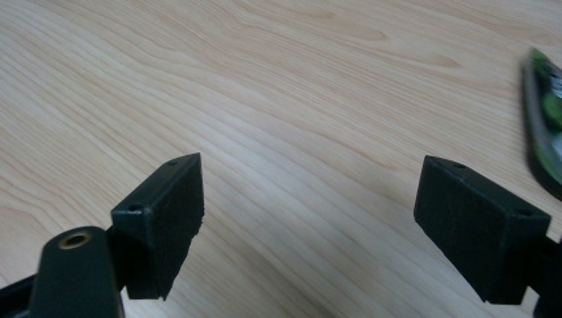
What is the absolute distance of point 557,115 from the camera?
14.3cm

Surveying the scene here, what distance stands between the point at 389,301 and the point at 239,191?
0.257 ft

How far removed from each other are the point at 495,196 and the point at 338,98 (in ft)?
0.358

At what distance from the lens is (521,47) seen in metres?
0.190

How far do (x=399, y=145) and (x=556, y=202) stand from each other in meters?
0.073

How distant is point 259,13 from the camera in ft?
0.699

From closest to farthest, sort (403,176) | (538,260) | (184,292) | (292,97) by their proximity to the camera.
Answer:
(538,260)
(184,292)
(403,176)
(292,97)

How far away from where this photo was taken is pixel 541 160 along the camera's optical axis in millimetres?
137

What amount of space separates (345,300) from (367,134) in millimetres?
83

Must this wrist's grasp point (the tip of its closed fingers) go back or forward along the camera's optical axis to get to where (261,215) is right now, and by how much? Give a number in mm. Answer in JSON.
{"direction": "forward", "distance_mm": 19}

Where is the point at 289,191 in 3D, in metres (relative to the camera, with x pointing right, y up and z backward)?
(0.004, -0.016, -0.137)

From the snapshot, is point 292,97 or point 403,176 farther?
point 292,97

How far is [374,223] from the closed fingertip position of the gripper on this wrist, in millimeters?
43

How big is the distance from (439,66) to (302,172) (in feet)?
0.385

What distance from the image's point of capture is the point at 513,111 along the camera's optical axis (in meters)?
0.161

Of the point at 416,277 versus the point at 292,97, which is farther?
the point at 292,97

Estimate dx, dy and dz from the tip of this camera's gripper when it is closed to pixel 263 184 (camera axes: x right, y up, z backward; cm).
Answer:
(-1.7, -0.6, -2.7)

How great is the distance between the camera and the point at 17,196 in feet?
0.450

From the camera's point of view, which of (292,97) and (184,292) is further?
(292,97)

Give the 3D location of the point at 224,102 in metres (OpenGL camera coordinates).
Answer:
(-0.032, 0.032, -0.167)

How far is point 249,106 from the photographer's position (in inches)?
6.50

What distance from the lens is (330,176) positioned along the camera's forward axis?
141 millimetres

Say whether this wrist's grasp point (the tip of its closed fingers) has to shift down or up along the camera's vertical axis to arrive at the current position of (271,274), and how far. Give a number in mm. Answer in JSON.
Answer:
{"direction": "down", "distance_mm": 41}

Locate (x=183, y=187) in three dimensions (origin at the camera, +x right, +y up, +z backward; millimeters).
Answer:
(-27, -8, -81)

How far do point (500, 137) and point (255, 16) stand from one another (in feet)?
0.574

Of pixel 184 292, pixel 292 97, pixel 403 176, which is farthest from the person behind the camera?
pixel 292 97

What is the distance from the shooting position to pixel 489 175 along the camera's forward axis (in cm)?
14.0
